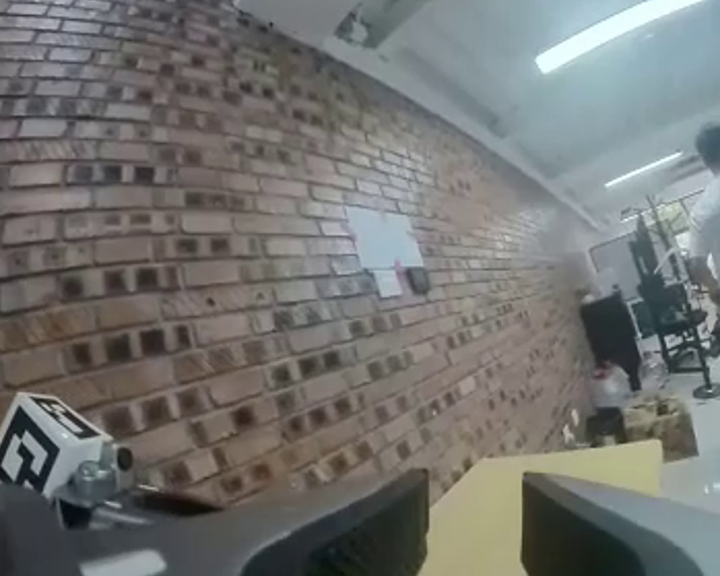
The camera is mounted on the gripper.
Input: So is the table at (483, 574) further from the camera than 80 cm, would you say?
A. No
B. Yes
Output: A
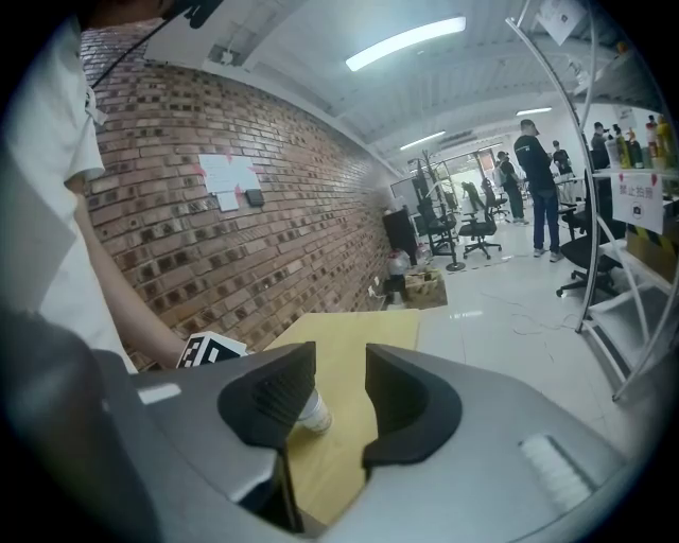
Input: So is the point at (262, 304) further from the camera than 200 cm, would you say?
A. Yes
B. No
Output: B
